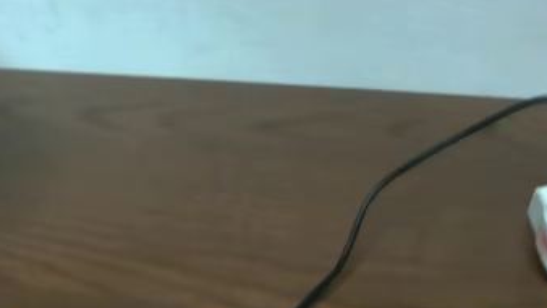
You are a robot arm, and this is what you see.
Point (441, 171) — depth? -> 47.9 cm.
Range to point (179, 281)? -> 37.2 cm.
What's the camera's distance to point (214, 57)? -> 64.2 cm.
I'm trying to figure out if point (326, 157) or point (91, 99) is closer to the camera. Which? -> Point (326, 157).
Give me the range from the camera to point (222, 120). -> 56.7 cm.
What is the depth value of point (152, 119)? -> 57.4 cm.
